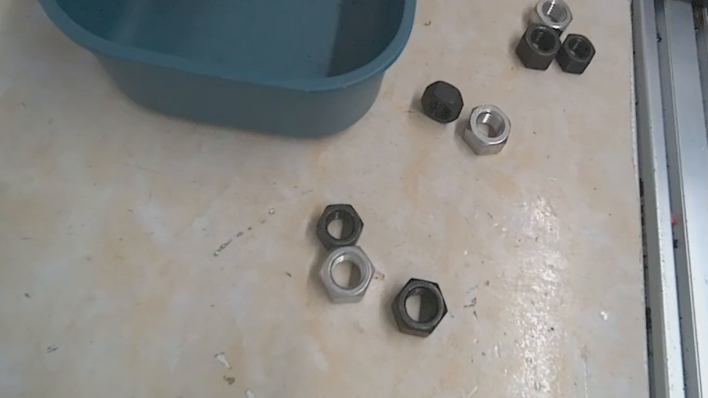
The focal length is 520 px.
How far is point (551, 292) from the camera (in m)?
0.272
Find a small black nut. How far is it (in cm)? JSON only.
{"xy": [540, 38], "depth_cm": 32.7}
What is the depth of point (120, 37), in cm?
27.6
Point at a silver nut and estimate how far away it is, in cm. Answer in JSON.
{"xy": [347, 257], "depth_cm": 25.3}
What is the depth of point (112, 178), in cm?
25.2
